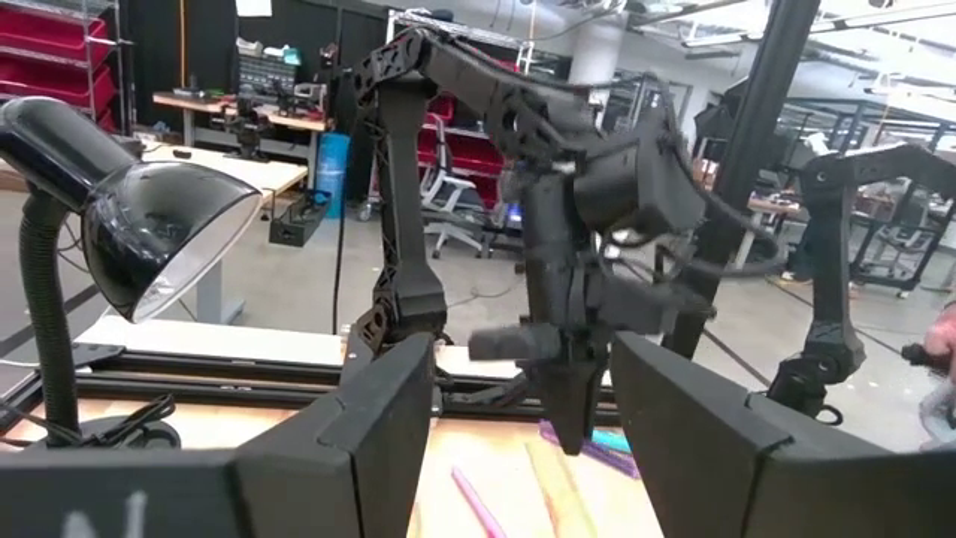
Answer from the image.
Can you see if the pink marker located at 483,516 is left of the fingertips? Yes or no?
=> yes
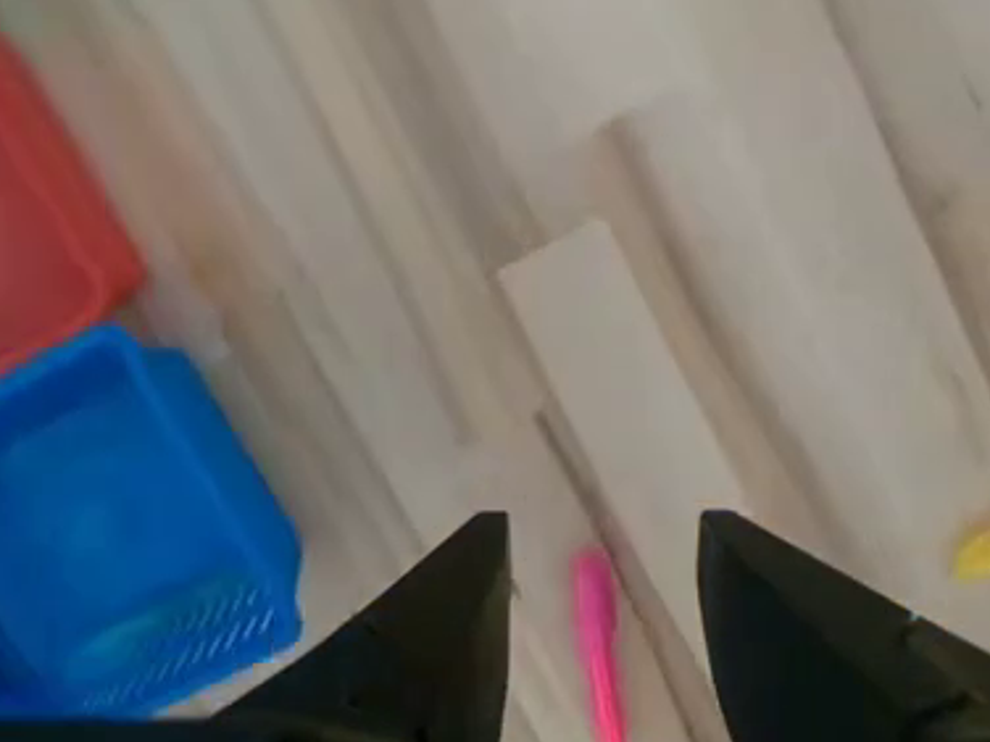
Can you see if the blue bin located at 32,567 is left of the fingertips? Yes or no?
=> yes
